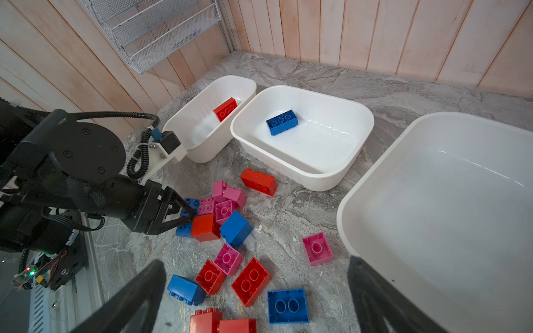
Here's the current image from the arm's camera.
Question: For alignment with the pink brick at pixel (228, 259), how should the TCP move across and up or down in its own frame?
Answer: 3.5 cm to the left, then 16.5 cm down.

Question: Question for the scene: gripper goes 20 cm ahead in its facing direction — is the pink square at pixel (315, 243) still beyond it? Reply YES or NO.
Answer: NO.

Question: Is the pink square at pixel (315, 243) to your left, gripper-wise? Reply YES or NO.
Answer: NO.

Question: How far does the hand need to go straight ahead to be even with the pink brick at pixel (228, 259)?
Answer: Roughly 13.1 cm.

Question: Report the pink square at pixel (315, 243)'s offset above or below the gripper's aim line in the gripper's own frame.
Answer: 12.1 cm down.

